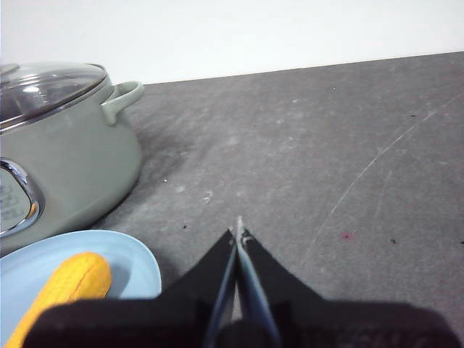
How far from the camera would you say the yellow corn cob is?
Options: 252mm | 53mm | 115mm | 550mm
252mm
